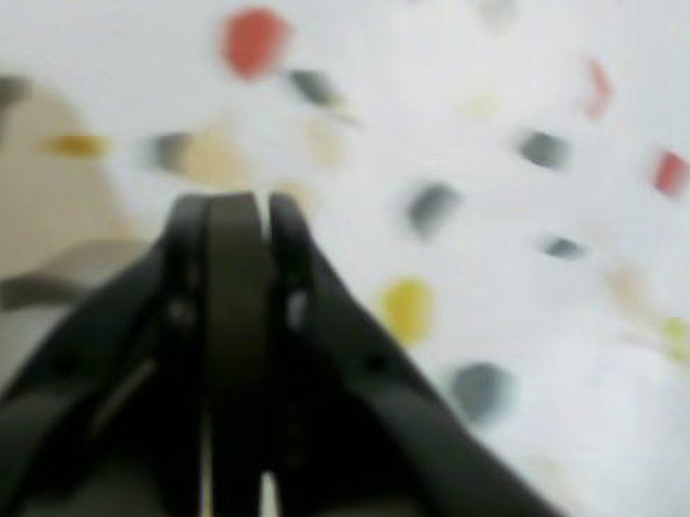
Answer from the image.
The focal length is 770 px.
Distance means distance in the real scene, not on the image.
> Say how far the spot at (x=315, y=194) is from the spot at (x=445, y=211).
2.7 cm
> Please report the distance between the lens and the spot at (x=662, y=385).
17.1 cm
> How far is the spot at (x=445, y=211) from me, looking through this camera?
16.0 cm
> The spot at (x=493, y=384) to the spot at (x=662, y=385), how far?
3.6 cm
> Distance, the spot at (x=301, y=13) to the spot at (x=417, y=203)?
4.4 cm
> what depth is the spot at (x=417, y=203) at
15.9 cm
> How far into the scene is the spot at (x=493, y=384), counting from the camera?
16.5 cm
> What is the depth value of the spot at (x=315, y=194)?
15.4 cm
